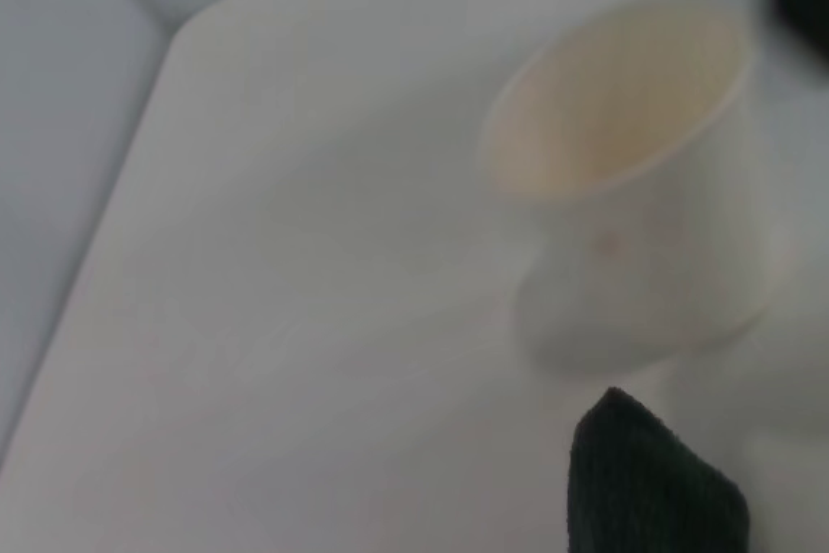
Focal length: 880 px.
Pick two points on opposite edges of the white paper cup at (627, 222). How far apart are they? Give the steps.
Actual span ≈ 10.7 cm
Opposite edges: (610, 9), (639, 365)
Span in the image = sqrt((639 - 610)^2 + (365 - 9)^2) = 357 px
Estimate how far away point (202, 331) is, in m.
0.414
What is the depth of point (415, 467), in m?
0.296
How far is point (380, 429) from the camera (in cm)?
31.5
